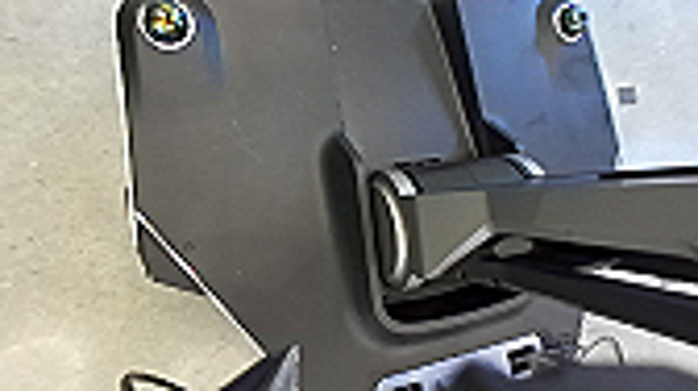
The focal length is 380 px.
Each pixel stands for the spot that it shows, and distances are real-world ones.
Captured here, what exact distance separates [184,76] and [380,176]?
0.228 m

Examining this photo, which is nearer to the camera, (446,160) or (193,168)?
(193,168)

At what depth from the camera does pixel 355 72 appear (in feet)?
1.610

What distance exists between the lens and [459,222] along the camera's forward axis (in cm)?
30.1

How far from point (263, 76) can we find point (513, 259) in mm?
312

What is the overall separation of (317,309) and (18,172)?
560 mm

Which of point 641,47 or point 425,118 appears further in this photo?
point 641,47

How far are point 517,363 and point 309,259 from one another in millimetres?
287

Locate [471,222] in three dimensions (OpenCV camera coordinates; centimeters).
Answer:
(9.5, 2.1, 29.1)

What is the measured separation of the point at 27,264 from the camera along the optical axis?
603 mm

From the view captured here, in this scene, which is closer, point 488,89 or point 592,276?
point 592,276

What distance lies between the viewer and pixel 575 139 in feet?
1.772

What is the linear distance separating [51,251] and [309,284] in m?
0.494

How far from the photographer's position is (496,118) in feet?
1.648

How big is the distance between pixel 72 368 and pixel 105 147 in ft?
1.205

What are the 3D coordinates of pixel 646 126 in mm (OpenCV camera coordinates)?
(795, -184, 1006)

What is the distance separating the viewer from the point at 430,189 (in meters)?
0.355

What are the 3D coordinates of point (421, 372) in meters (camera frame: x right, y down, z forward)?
(0.081, 0.196, 0.418)

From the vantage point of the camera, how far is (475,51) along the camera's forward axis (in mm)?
509

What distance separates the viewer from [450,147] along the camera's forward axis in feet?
1.657

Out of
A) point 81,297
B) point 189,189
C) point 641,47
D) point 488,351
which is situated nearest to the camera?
point 189,189

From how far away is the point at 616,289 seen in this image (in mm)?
202

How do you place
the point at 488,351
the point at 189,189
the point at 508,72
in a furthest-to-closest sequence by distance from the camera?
the point at 508,72, the point at 488,351, the point at 189,189
